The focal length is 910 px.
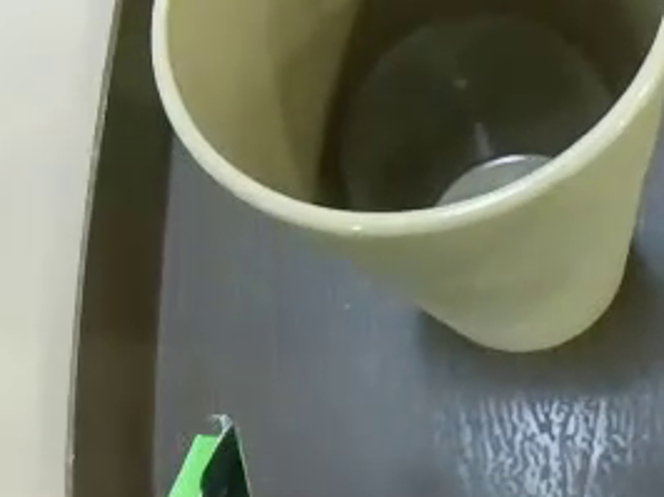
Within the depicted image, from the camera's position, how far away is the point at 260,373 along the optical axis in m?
0.300

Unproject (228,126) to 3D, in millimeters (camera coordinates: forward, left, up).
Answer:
(160, 19, 21)

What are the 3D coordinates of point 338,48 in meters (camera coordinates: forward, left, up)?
(0.205, -0.001, 0.046)

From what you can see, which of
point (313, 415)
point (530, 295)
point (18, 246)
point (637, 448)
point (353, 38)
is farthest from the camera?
point (18, 246)

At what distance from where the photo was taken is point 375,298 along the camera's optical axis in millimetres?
294

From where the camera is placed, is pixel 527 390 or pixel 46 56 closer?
pixel 527 390

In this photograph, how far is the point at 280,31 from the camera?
0.183 m

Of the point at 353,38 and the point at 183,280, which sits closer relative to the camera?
the point at 353,38

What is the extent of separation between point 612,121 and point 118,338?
0.224 metres

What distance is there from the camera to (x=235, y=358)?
0.304 metres

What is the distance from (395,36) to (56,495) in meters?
0.207

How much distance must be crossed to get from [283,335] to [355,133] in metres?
0.096

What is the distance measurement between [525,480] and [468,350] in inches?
1.75

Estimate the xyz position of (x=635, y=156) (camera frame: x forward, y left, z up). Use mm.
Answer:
(139, -48, 15)

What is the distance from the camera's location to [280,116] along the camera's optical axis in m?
0.189

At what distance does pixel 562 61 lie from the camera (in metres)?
0.221

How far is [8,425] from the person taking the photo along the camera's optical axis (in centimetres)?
32.9

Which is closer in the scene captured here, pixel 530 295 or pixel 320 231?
pixel 320 231

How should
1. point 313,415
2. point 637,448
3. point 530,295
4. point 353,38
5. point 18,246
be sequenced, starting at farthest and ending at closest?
1. point 18,246
2. point 313,415
3. point 637,448
4. point 353,38
5. point 530,295

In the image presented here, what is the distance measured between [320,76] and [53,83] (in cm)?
20.8

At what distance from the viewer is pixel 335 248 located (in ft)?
0.452

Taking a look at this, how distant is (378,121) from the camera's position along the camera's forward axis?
0.235m

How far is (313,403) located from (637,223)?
0.118 m
